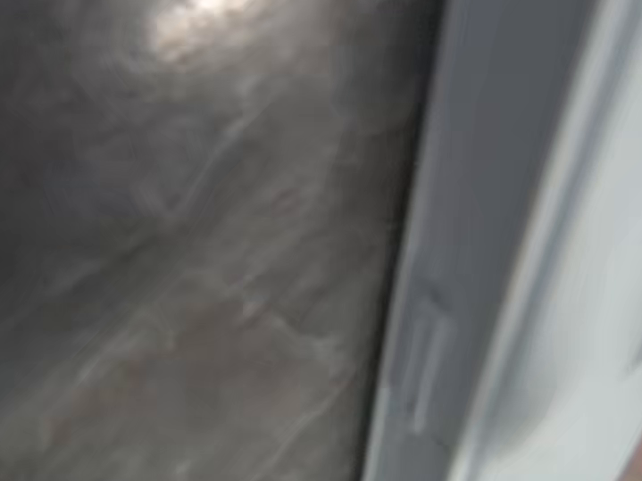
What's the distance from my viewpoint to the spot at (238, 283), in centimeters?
Roughly 8.7 cm from the viewpoint.

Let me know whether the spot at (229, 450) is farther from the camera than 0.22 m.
no

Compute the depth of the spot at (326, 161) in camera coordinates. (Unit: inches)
The depth is 3.3 in.

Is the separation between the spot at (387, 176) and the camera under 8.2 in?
yes

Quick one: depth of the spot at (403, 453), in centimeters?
11.2 cm, roughly.

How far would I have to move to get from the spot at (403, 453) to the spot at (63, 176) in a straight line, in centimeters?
About 7.7 cm, straight-line.

